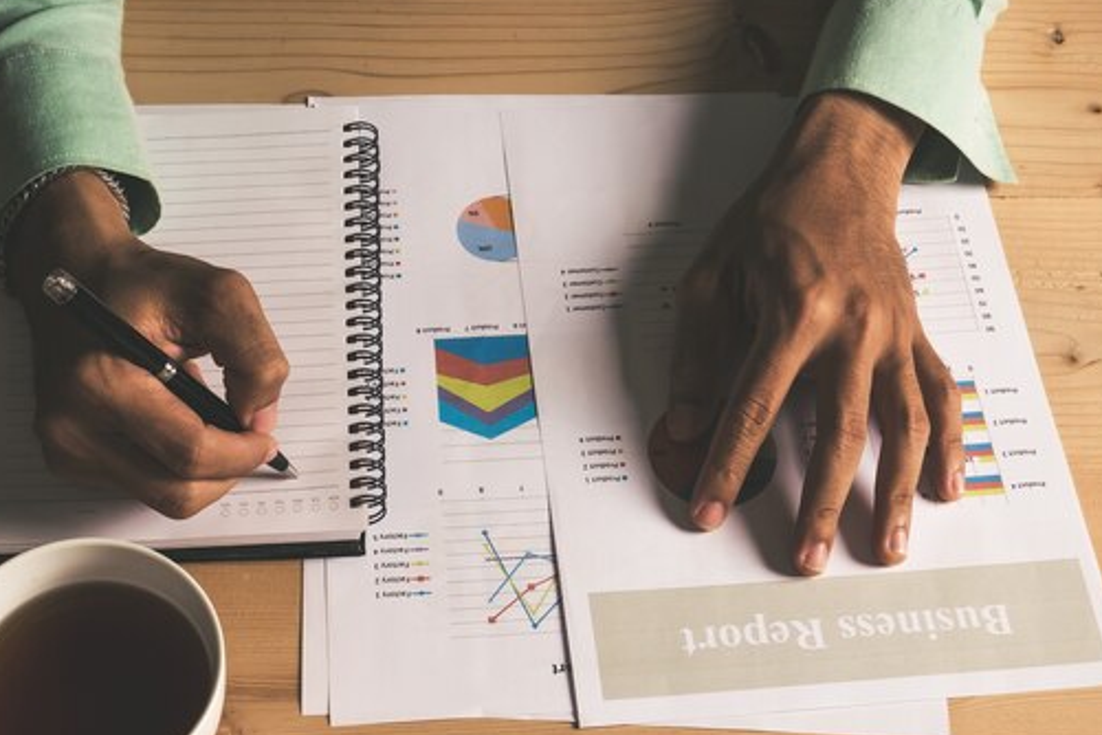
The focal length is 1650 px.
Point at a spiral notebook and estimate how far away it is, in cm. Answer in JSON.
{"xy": [304, 295], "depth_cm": 70.5}
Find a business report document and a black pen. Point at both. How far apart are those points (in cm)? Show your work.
Business report document: at (471, 463), depth ~ 68.1 cm
Black pen: at (146, 355), depth ~ 62.9 cm
Gap in the image plane ~ 12.9 cm
Depth gap = 68.1 - 62.9 = 5.2 cm
Total distance = sqrt(gap in the image plane**2 + depth gap**2) = sqrt(12.9**2 + 5.2**2) = 13.9 cm
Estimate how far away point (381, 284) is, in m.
0.717
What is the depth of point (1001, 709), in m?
0.650
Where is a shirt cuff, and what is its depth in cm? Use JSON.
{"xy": [913, 71], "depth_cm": 74.3}
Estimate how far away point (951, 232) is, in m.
0.753
